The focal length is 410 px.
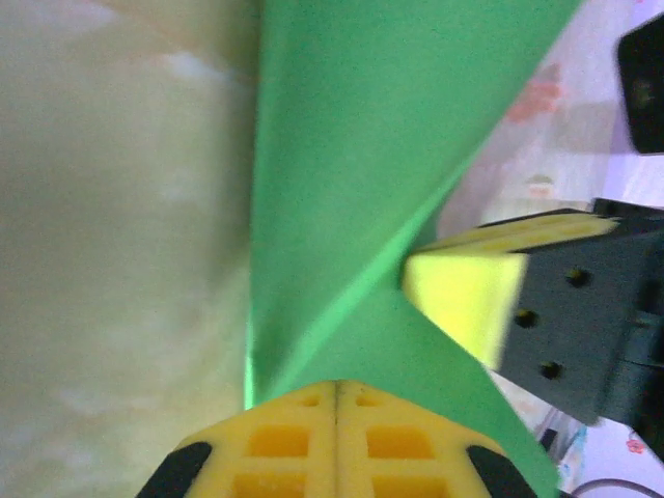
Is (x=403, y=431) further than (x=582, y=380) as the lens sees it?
No

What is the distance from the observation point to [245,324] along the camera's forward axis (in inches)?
3.61

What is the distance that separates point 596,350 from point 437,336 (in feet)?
0.16

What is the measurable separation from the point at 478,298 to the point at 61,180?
0.340 ft

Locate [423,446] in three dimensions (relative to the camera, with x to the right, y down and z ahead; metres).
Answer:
(0.015, 0.033, 0.068)

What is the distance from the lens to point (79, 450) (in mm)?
68

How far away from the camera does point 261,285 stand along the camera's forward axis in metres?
0.09

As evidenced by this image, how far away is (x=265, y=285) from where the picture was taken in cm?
9.2

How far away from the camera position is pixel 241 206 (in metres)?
0.09

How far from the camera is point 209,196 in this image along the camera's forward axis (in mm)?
80

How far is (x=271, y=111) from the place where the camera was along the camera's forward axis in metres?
0.09

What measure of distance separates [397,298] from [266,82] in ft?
0.27

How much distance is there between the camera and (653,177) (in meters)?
0.53

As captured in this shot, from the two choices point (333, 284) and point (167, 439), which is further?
point (333, 284)

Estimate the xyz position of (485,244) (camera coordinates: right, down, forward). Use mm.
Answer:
(49, -1, 129)

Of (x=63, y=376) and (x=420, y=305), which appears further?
(x=420, y=305)

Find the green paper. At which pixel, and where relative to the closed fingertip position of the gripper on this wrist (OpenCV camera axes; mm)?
(353, 176), offset (4, -48, 11)

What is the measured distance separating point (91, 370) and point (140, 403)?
0.039 feet
